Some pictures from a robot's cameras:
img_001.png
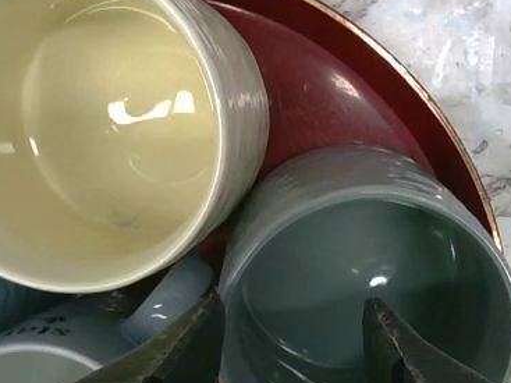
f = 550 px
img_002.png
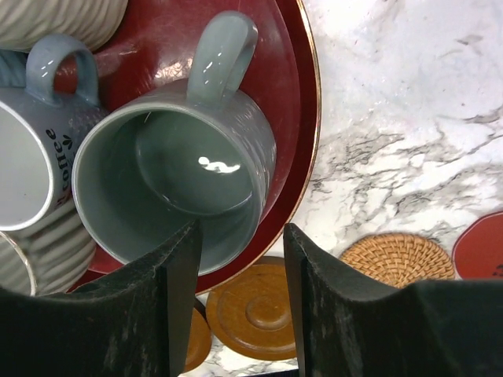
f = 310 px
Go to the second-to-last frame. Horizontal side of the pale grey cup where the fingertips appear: left
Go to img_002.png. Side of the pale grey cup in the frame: left.
